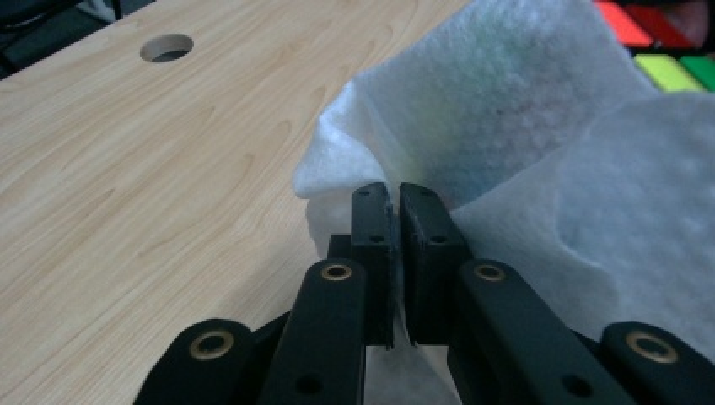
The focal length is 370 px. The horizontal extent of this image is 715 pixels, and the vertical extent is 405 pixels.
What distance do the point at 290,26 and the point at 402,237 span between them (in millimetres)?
339

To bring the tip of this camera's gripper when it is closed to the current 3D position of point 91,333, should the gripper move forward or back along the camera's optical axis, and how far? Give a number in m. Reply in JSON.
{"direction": "forward", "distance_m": 0.078}

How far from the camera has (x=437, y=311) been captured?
7.9 centimetres

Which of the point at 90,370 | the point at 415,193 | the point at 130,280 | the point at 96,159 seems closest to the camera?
the point at 415,193

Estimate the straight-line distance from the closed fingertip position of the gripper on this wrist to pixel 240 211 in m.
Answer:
0.149

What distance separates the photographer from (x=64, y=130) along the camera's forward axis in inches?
11.08

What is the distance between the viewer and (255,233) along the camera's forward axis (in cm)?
22.5

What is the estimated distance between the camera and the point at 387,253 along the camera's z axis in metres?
0.079

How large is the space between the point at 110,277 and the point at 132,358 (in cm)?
5.2

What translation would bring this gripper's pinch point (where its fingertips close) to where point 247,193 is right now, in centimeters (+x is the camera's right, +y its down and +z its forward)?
(-8.3, -1.3, 13.1)

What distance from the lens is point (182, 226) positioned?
229mm

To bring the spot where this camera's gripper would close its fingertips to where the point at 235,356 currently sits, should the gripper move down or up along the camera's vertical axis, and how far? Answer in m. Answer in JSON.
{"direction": "down", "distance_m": 0.017}

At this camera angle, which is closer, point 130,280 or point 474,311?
point 474,311

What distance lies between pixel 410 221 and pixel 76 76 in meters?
0.370

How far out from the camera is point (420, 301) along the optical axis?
0.079m

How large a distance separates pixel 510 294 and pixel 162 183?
0.246m

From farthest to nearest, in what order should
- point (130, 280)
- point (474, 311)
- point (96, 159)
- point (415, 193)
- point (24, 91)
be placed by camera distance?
point (24, 91)
point (96, 159)
point (130, 280)
point (415, 193)
point (474, 311)

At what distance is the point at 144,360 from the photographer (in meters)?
0.183

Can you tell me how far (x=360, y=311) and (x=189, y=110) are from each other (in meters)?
0.284

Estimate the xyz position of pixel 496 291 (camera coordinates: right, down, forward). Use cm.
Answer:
(2.5, 1.6, 6.6)

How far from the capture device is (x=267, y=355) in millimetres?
64

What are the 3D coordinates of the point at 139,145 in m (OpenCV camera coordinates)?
(-0.162, -0.042, 0.271)

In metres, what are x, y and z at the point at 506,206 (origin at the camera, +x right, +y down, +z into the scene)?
(0.033, 0.001, 0.080)

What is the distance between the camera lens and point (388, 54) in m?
0.337

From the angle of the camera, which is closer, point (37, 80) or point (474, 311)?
point (474, 311)

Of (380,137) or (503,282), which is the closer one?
(503,282)

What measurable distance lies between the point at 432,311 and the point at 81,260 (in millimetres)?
226
